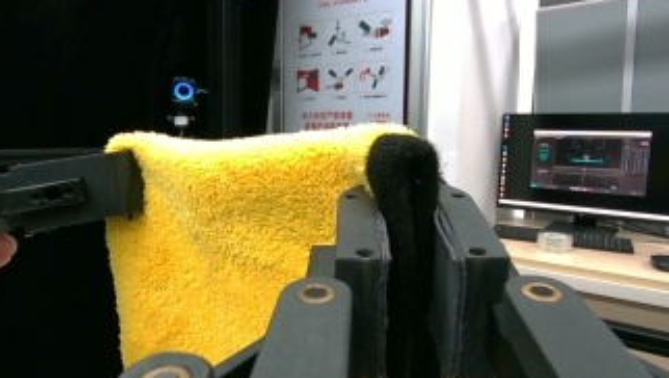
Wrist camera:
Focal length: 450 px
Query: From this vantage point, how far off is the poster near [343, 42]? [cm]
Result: 153
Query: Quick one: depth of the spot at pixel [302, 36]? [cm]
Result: 163
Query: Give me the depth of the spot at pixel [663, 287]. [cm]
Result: 107
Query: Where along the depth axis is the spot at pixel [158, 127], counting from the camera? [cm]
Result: 148
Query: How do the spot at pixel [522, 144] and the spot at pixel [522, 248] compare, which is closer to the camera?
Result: spot at pixel [522, 248]
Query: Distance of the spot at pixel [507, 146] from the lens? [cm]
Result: 169
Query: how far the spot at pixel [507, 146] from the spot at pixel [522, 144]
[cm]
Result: 5
